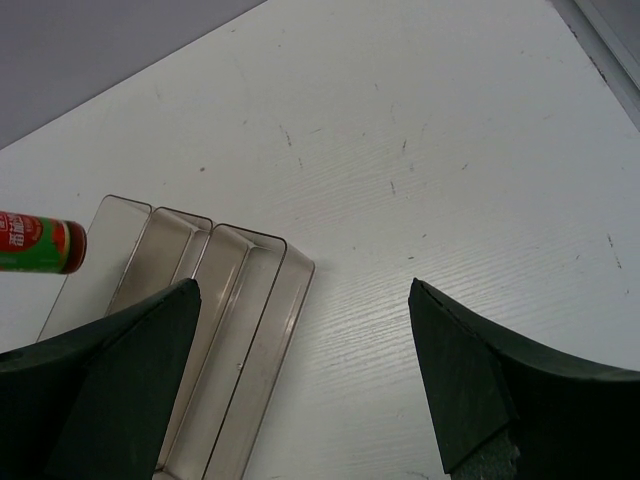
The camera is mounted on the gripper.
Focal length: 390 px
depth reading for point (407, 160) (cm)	35.9
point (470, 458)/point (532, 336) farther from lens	point (532, 336)
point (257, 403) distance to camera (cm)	34.1
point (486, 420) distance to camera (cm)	8.4
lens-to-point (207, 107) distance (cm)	48.8
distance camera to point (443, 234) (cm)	32.5
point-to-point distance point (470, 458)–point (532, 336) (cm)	21.9
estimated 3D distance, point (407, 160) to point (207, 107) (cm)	27.3
